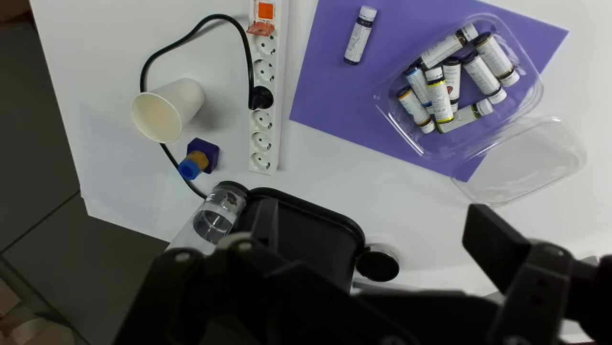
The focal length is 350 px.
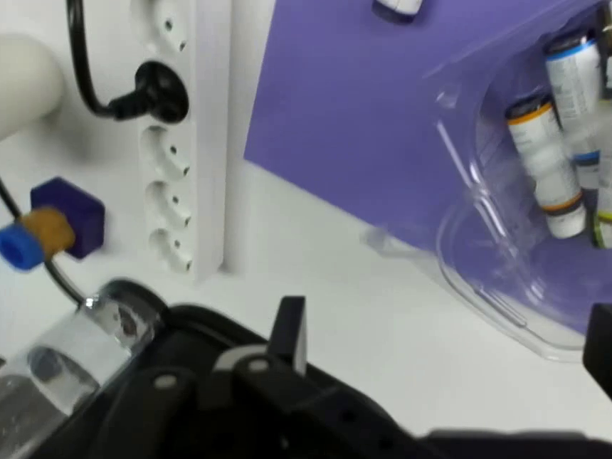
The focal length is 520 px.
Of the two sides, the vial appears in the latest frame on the right.
